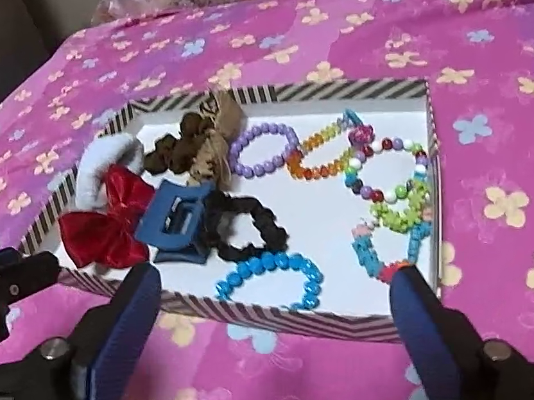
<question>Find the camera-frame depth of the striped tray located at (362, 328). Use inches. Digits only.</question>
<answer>7.5</answer>
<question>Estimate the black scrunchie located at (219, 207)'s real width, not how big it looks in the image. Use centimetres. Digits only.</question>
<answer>6.3</answer>
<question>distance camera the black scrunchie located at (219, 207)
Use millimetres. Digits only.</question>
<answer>291</answer>
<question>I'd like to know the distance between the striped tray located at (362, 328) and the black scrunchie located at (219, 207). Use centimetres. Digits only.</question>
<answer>14.3</answer>
